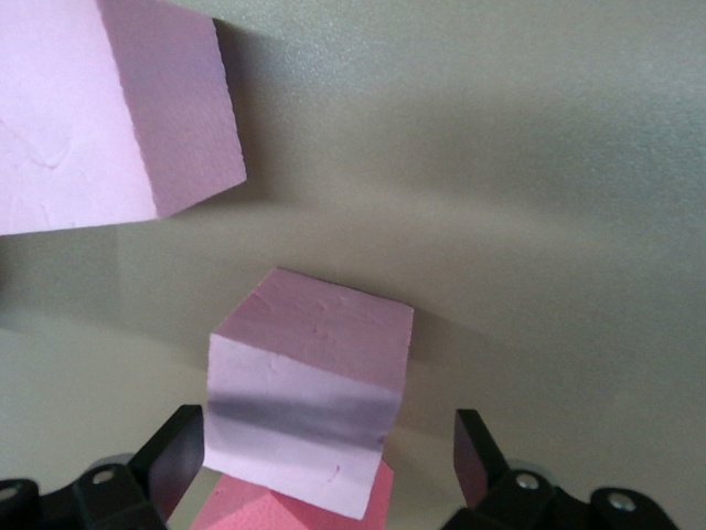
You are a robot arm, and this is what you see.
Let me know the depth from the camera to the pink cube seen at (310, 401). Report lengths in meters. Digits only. 0.136
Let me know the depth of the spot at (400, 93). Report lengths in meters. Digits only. 0.153
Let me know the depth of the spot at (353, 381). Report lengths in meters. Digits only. 0.131
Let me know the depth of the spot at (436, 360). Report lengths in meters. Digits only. 0.191
